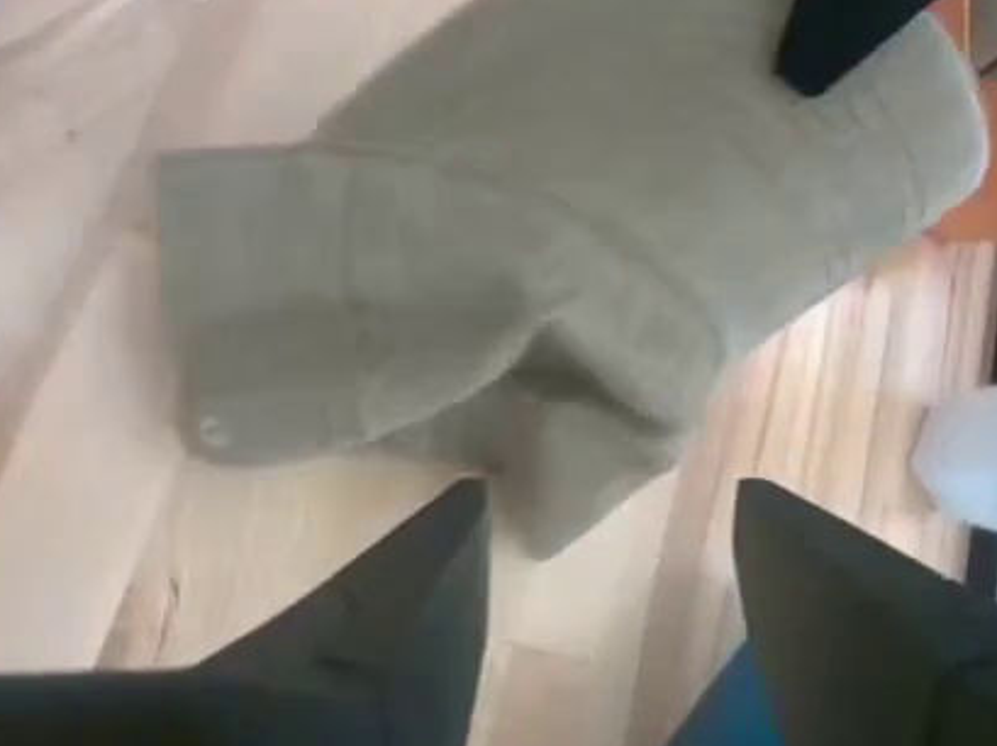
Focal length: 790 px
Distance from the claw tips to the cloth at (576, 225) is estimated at 8.8 centimetres.
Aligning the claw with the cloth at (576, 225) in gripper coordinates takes 0.3 centimetres to the left and 2.6 centimetres up.
